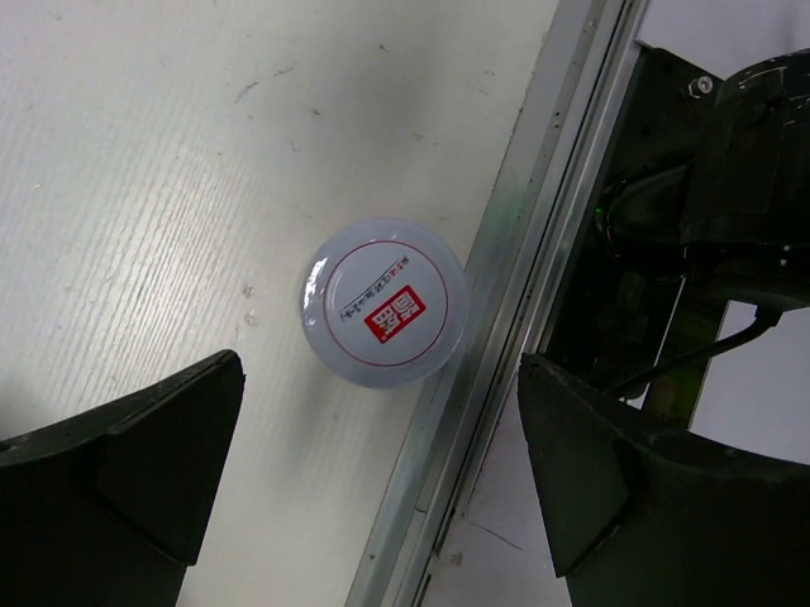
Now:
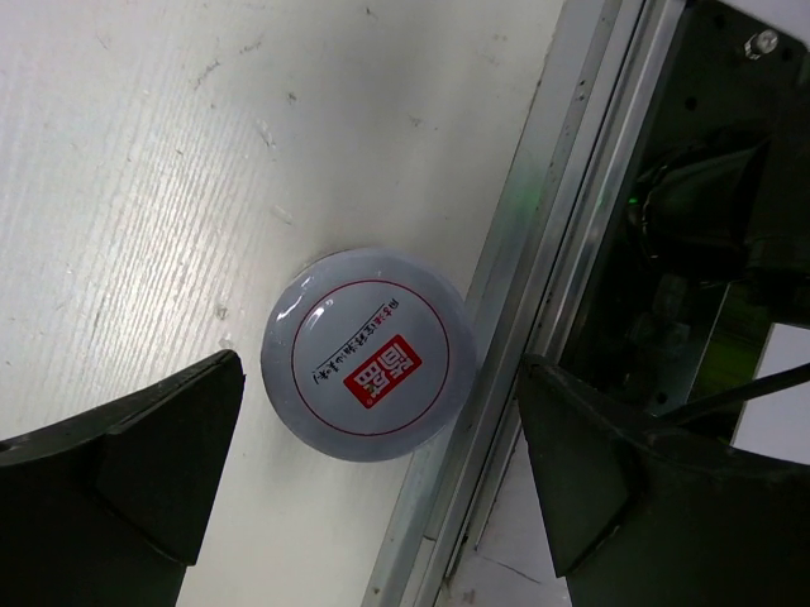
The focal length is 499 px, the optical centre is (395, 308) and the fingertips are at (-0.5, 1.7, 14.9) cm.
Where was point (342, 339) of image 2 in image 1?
[364, 286]
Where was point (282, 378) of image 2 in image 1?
[316, 316]
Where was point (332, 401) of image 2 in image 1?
[354, 336]
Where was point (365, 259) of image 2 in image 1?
[382, 226]
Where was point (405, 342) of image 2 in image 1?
[413, 291]
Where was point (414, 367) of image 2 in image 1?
[420, 311]
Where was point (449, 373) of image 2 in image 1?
[447, 318]
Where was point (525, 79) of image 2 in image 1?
[509, 107]
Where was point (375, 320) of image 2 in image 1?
[390, 272]
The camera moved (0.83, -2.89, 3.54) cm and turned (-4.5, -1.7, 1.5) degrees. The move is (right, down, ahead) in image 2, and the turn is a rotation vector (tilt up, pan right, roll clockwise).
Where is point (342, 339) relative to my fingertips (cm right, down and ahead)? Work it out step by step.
Match in image 1: (364, 286)
Lens distortion: small
With the camera's turn undone = (364, 286) rotated by (4.5, 1.7, -1.5) degrees = (378, 247)
Disparity in y = 247 - 339 = -92 px
Pixels from centre = 247 - 308 = -61 px
Depth = (focal length · move down - pixels from centre · move ahead) / disparity = (499 · (-2.89) - (-61) · 3.54) / (-92) = (-1442.11 - (-215.94)) / (-92) = -1226.17 / (-92) = 13.3 cm
Right of the camera = (x - centre x) · depth / focal length = (342 - 395) · 13.3 / 499 = -1.4 cm
Down from the camera = (y - centre y) · depth / focal length = (339 - 308) · 13.3 / 499 = 0.8 cm
From the fingertips = (right, down, depth) - fingertips = (-1.4, 0.8, 13.3) - (-0.5, 1.7, 14.9) = (-0.9, -0.9, -1.6) cm
Between the fingers? no
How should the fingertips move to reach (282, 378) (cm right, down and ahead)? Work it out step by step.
Match in image 1: (316, 316)
Lens distortion: small
With the camera's turn undone = (316, 316) rotated by (4.5, 1.7, -1.5) degrees = (331, 279)
Disparity in y = 279 - 378 = -99 px
Pixels from centre = 279 - 308 = -29 px
Depth = (focal length · move down - pixels from centre · move ahead) / disparity = (499 · (-2.89) - (-29) · 3.54) / (-99) = (-1442.11 - (-102.66)) / (-99) = -1339.45 / (-99) = 13.5 cm
Right of the camera = (x - centre x) · depth / focal length = (282 - 395) · 13.5 / 499 = -3.1 cm
Down from the camera = (y - centre y) · depth / focal length = (378 - 308) · 13.5 / 499 = 1.9 cm
From the fingertips = (right, down, depth) - fingertips = (-3.1, 1.9, 13.5) - (-0.5, 1.7, 14.9) = (-2.6, 0.2, -1.4) cm
Between the fingers? maybe
